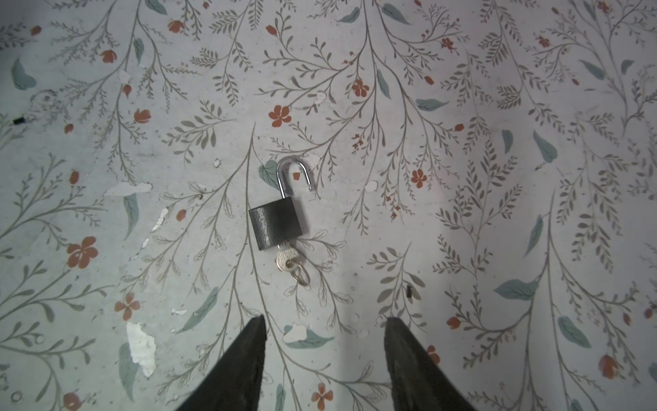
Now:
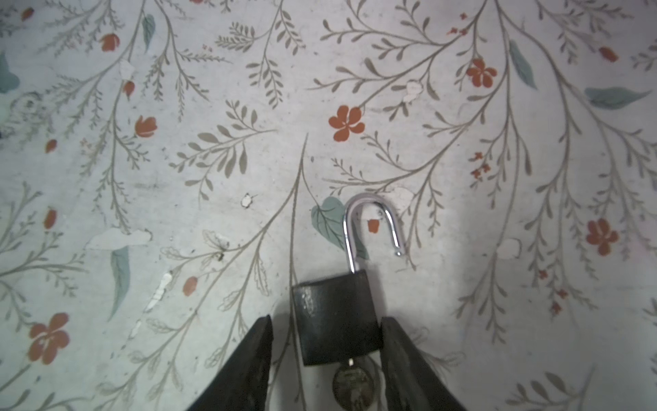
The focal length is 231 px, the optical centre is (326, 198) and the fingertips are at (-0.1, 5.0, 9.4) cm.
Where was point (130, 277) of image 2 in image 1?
[138, 212]
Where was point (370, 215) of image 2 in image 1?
[294, 170]
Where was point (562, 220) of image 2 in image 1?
[399, 170]
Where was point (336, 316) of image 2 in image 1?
[276, 221]
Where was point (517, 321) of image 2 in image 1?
[374, 223]
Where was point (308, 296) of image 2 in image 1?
[258, 212]
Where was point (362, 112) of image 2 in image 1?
[290, 109]
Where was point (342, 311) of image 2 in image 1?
[278, 218]
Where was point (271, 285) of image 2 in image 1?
[234, 212]
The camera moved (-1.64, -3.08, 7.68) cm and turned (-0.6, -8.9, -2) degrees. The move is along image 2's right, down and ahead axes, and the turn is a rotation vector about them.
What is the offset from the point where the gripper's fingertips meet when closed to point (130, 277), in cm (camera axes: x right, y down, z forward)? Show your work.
Same point in image 1: (138, 212)
Lens distortion: small
With the camera's turn undone = (138, 212) rotated by (0.6, 8.9, 2) degrees = (191, 203)
Disparity in y = 203 - 277 = -74 px
Pixels from centre = 203 - 198 = 5 px
Depth = (focal length * move down - pixels from centre * move ahead) / disparity = (231 * (-3.08) - 5 * 7.68) / (-74) = (-711.48 - 38.4) / (-74) = -749.88 / (-74) = 10.1 cm
Right of the camera ≈ -8.6 cm
Down from the camera ≈ 3.3 cm
Offset = (right, down, depth) - fingertips = (-8.6, 3.3, 10.1) - (-0.1, 5.0, 9.4) = (-8.5, -1.7, 0.7) cm
Between the fingers? no
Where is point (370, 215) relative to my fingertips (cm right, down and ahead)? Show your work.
Same point in image 1: (294, 170)
Lens distortion: small, but non-square pixels can throw off triangulation
Depth by eye ≈ 10.9 cm
Right of the camera = (x - centre x) * depth / focal length = (370 - 326) * 10.9 / 231 = 2.1 cm
Down from the camera = (y - centre y) * depth / focal length = (215 - 198) * 10.9 / 231 = 0.8 cm
Offset = (right, down, depth) - fingertips = (2.1, 0.8, 10.9) - (-0.1, 5.0, 9.4) = (2.2, -4.2, 1.5) cm
Between the fingers? no
